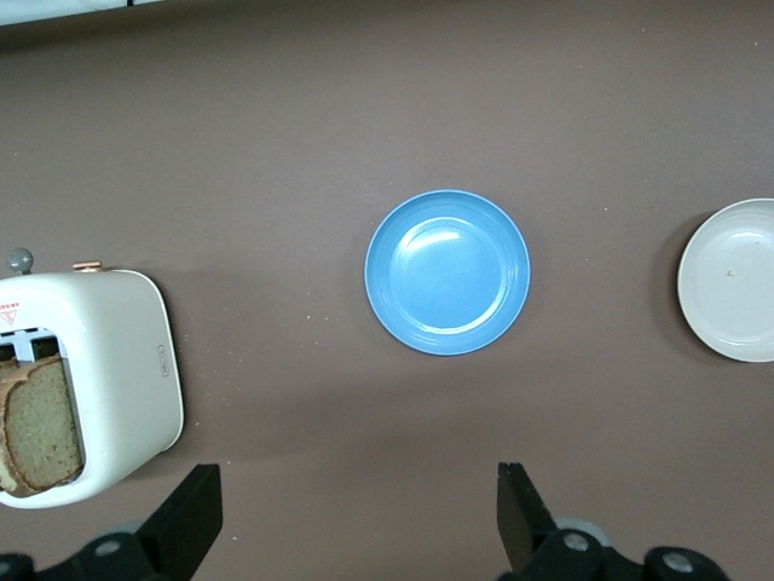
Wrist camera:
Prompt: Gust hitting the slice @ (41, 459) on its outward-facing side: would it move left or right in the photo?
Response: Right.

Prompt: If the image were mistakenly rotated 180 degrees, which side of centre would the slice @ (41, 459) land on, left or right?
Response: Right.

